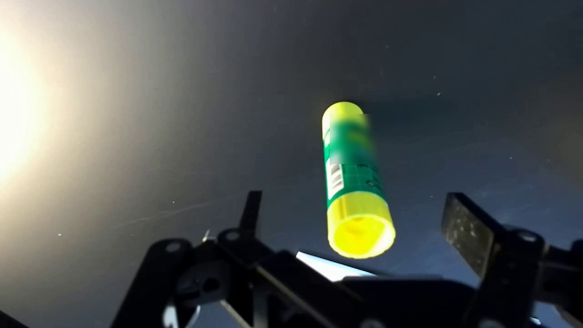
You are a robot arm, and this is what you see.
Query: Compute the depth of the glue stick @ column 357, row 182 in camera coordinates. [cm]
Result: It's roughly 16.6 cm from the lens.
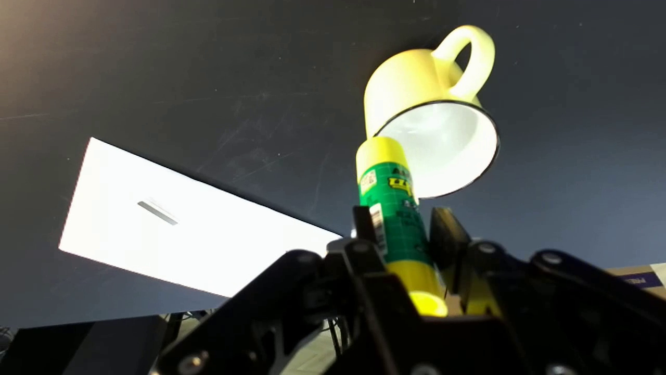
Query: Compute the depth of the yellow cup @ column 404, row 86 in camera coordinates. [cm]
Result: It's roughly 27.3 cm from the lens.
